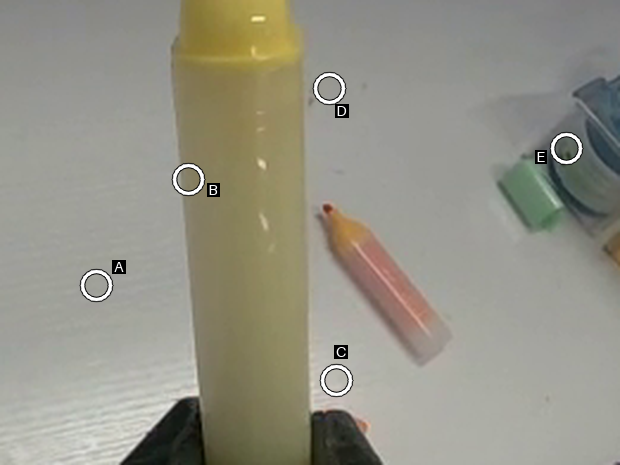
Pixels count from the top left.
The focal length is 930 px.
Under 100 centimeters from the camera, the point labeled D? yes
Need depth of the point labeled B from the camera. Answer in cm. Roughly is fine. 10 centimeters
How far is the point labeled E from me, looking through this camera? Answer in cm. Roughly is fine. 60 centimeters
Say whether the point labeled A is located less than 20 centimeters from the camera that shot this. no
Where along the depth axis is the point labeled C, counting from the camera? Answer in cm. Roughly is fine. 48 centimeters
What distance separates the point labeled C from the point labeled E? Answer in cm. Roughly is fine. 24 centimeters
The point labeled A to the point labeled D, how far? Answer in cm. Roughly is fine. 21 centimeters
